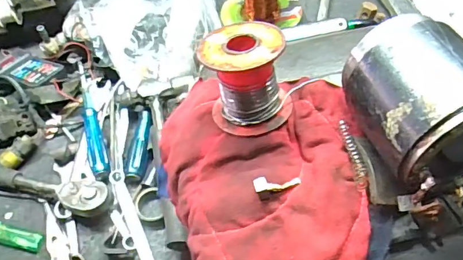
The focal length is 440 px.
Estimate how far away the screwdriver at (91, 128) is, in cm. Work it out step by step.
Edges: (82, 64), (100, 180)
Real span across the line of sight ≈ 16.4 cm
Apparent span = sqrt((100 - 82)^2 + (180 - 64)^2) = 117 px
Depth = focal length * real span / apparent span = 440 * 16.4 / 117 = 61.7 cm
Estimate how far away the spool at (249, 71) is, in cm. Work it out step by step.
Edges: (245, 21), (245, 135)
Real span across the line of sight ≈ 7.3 cm
Apparent span = 135 - 21 = 114 px
Depth = focal length * real span / apparent span = 440 * 7.3 / 114 = 28.2 cm
